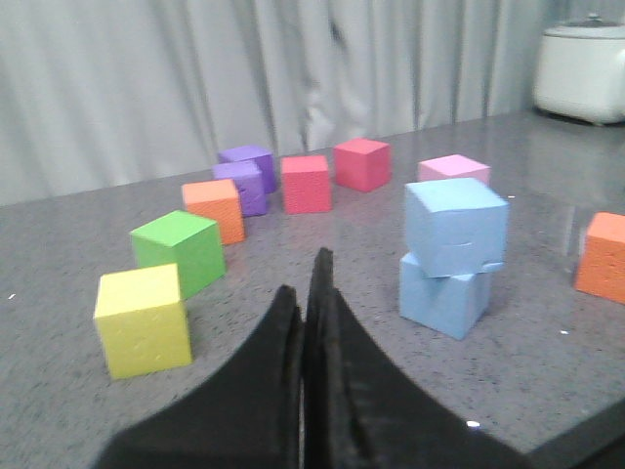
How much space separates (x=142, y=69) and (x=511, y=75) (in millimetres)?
768

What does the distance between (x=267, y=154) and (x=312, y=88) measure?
9.23 inches

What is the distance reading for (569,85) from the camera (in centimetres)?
95.8

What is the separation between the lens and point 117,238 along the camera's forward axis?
1.935ft

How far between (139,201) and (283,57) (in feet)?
1.089

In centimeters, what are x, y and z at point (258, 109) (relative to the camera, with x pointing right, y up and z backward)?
(-9.3, 17.4, -81.1)

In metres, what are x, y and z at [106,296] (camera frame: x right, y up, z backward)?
(-0.157, -0.064, -0.367)

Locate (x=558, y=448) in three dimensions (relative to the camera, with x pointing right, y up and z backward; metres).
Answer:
(0.153, -0.148, -0.302)

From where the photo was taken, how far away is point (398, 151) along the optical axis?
2.802 ft

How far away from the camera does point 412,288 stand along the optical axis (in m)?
0.409

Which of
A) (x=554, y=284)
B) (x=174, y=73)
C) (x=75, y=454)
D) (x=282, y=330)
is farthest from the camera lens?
(x=174, y=73)

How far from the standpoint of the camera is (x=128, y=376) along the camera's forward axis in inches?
14.67

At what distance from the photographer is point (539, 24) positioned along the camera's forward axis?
1039 millimetres

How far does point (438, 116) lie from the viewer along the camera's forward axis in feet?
3.302

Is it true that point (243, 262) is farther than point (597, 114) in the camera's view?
No

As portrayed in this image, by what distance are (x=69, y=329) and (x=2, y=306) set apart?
9.4 cm

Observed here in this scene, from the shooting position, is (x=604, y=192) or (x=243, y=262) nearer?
(x=243, y=262)

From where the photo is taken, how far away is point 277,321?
10.2 centimetres

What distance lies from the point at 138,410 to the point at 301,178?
345 millimetres

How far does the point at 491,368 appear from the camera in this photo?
1.204 feet

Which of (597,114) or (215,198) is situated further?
(597,114)

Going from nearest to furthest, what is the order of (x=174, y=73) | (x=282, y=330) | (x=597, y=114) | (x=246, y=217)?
1. (x=282, y=330)
2. (x=246, y=217)
3. (x=174, y=73)
4. (x=597, y=114)

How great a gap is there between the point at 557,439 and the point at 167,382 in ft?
0.896
